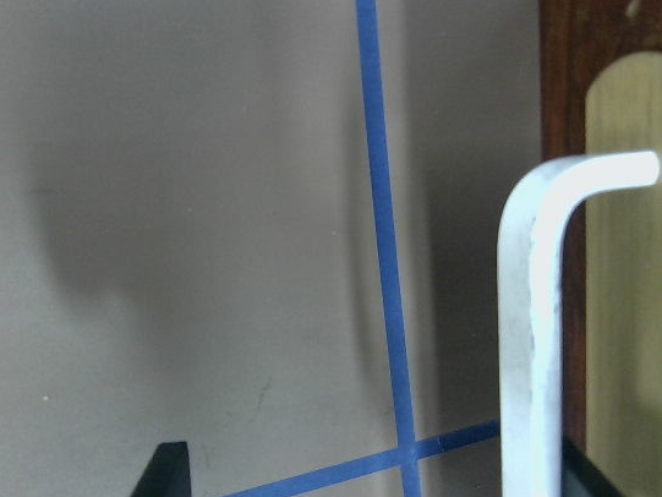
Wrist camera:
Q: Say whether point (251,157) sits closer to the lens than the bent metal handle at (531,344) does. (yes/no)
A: no
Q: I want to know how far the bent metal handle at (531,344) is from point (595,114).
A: My estimate is 6.5 centimetres.
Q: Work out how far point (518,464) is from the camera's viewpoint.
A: It's 13.6 centimetres away.
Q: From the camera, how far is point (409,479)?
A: The depth is 29.7 centimetres.
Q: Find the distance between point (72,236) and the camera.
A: It's about 23.0 centimetres away.
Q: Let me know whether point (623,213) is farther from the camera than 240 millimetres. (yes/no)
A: no
